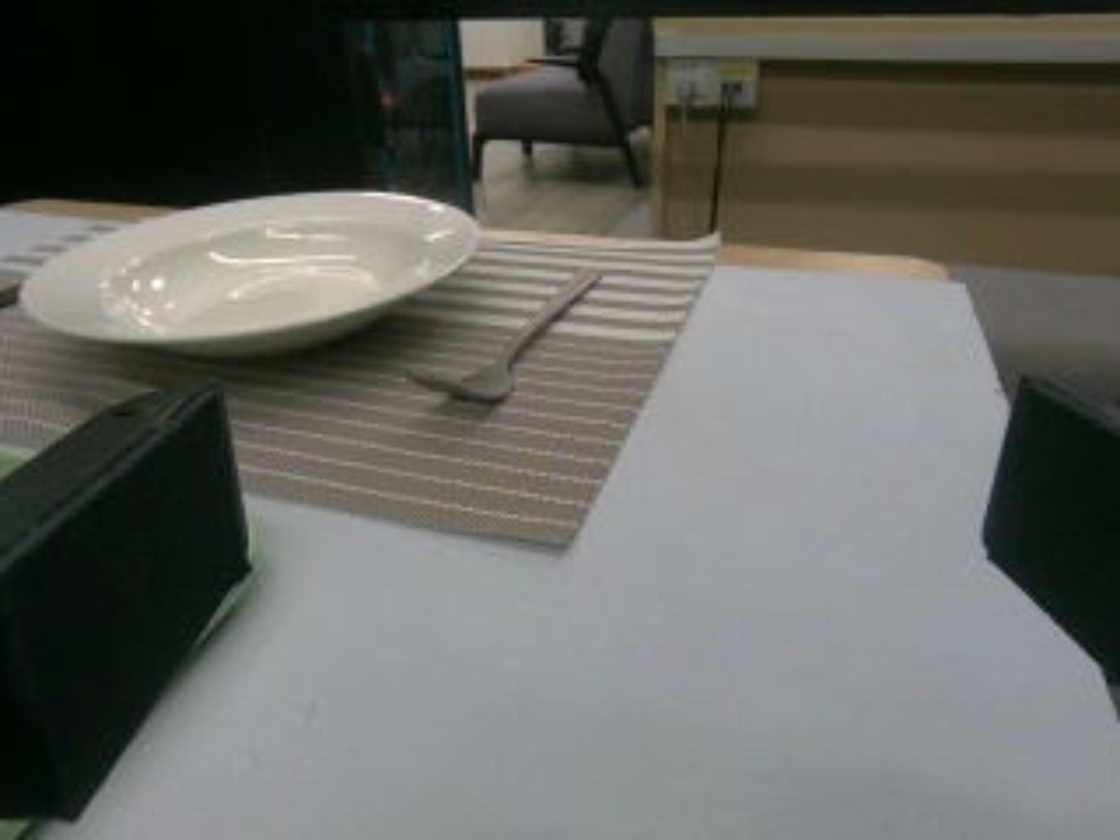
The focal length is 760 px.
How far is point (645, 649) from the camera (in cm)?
19.4
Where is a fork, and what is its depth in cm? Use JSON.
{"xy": [488, 386], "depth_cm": 31.6}
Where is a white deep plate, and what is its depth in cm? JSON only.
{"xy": [250, 267], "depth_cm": 42.7}
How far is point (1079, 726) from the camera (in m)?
0.168
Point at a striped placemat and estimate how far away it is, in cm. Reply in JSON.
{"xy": [397, 421], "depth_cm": 29.8}
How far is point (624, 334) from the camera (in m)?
0.359
